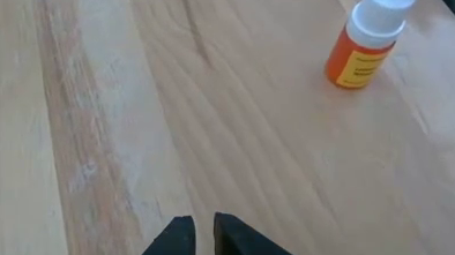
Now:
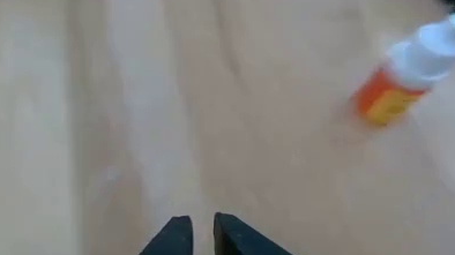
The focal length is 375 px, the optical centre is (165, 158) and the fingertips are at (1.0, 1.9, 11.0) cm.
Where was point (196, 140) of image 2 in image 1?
[172, 127]
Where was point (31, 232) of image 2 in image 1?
[21, 235]
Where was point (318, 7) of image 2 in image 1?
out of view
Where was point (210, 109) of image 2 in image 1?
[183, 96]
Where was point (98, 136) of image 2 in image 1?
[77, 136]
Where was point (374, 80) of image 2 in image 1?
[340, 44]
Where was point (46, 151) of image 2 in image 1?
[29, 157]
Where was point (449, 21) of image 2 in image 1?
out of view
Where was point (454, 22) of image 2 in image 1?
out of view
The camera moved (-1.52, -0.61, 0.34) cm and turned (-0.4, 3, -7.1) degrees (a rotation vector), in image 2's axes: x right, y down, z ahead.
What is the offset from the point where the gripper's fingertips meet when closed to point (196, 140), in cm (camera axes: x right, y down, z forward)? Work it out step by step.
Same point in image 1: (172, 127)
Lens distortion: small
Without the rotation = (172, 127) rotated by (0.4, -3, 7.1) degrees = (156, 124)
Shift in x = 156 − 196 = -40 px
Pixels from centre = 156 − 165 = -9 px
Depth = (focal length × move right − pixels from centre × move ahead) ÷ shift = (375 × (-1.52) − (-9) × 0.34) ÷ (-40) = (-570 − (-3.06)) ÷ (-40) = -566.94 ÷ (-40) = 14.2 cm
Right of the camera = (x − centre x) × depth ÷ focal length = (196 − 165) × 14.2 ÷ 375 = 1.2 cm
Down from the camera = (y − centre y) × depth ÷ focal length = (140 − 158) × 14.2 ÷ 375 = -0.7 cm
From the fingertips = (right, down, depth) − fingertips = (1.2, -0.7, 14.2) − (1.0, 1.9, 11.0) = (0.2, -2.6, 3.2) cm
Is that point where the fingertips would close? no
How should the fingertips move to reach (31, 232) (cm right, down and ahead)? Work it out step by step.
Same point in image 1: (21, 235)
Lens distortion: small
Without the rotation = (21, 235) rotated by (0.4, -3, 7.1) degrees = (-10, 214)
Shift in x = -10 − 31 = -41 px
Pixels from centre = -10 − 165 = -175 px
Depth = (focal length × move right − pixels from centre × move ahead) ÷ shift = (375 × (-1.52) − (-175) × 0.34) ÷ (-41) = (-570 − (-59.5)) ÷ (-41) = -510.5 ÷ (-41) = 12.5 cm
Right of the camera = (x − centre x) × depth ÷ focal length = (31 − 165) × 12.5 ÷ 375 = -4.5 cm
Down from the camera = (y − centre y) × depth ÷ focal length = (232 − 158) × 12.5 ÷ 375 = 2.5 cm
From the fingertips = (right, down, depth) − fingertips = (-4.5, 2.5, 12.5) − (1.0, 1.9, 11.0) = (-5.5, 0.6, 1.5) cm
Is that point where the fingertips would close? no
